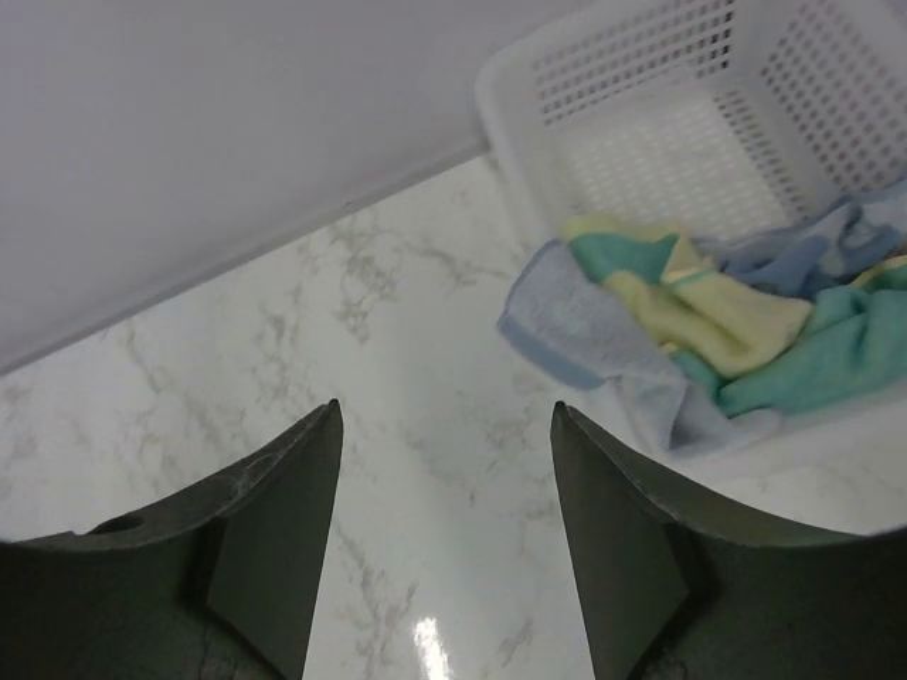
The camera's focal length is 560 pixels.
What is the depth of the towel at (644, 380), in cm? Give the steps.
Actual size ≈ 15.8 cm
Opposite edges: (518, 280), (730, 448)
Size in the image = √((730 − 518)² + (448 − 280)²) = 270 px
Depth = focal length × actual size / size in the image = 560 × 15.8 / 270 = 32.8 cm
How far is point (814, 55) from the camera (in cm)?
40.8
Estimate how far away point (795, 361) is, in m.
0.328
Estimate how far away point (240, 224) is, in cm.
54.3
